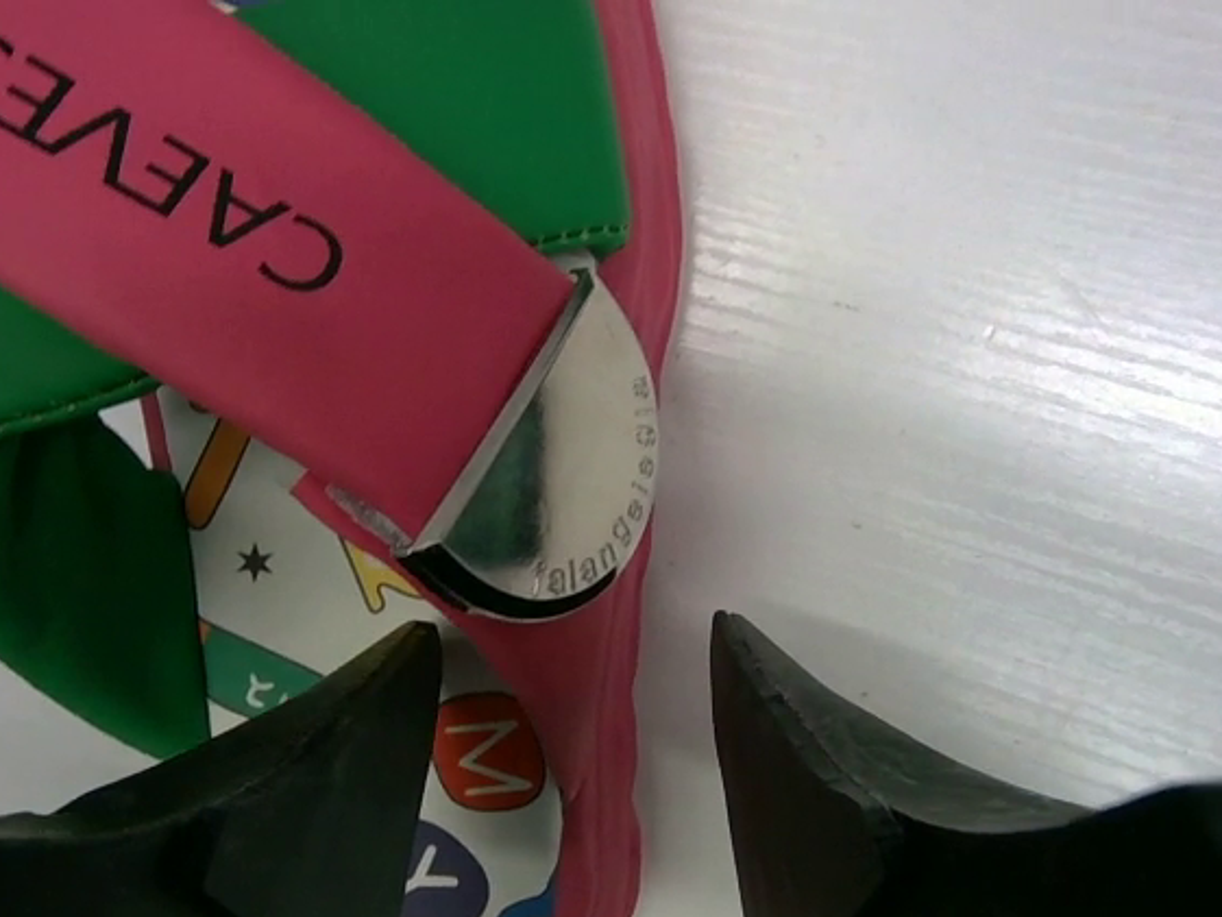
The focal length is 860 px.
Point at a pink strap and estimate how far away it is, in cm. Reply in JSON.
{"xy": [131, 164], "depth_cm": 9.5}
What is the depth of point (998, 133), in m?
0.157
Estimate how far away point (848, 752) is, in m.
0.086
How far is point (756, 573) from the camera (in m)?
0.179
